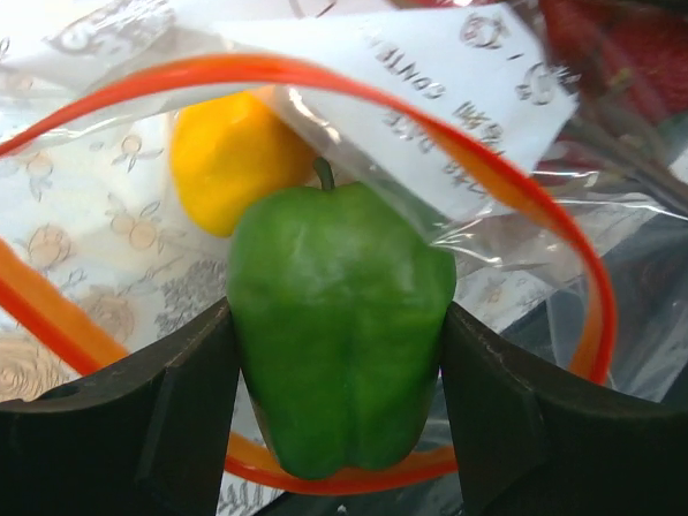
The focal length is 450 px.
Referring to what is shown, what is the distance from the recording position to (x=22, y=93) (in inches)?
7.69

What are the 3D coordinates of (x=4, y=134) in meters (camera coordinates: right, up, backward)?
(-0.147, 0.054, -0.193)

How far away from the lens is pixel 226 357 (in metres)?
0.124

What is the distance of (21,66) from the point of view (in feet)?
0.642

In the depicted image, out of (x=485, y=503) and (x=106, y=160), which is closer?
(x=485, y=503)

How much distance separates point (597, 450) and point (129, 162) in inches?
8.26

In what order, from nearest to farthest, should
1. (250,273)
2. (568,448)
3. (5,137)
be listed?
(568,448) < (250,273) < (5,137)

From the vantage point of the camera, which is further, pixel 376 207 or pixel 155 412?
pixel 376 207

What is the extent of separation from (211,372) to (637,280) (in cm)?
26.0

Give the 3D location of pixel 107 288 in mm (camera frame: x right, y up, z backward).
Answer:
(-106, -14, -202)

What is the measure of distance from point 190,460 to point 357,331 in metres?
0.051

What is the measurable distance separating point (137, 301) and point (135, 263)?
1.7cm

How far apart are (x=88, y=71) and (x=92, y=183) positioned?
1.96 inches

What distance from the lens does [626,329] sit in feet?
0.878

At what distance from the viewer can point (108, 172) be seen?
203 mm

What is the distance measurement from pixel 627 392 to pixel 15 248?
0.333 m

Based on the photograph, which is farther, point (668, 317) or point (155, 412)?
point (668, 317)

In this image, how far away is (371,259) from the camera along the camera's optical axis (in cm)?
11.9

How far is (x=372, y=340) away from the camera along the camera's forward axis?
124 millimetres

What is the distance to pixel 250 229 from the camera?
125 millimetres

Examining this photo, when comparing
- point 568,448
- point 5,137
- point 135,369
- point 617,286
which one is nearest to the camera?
point 568,448

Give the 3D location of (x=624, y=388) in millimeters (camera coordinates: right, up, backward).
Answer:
(168, -78, -269)

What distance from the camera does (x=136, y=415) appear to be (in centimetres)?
7.1
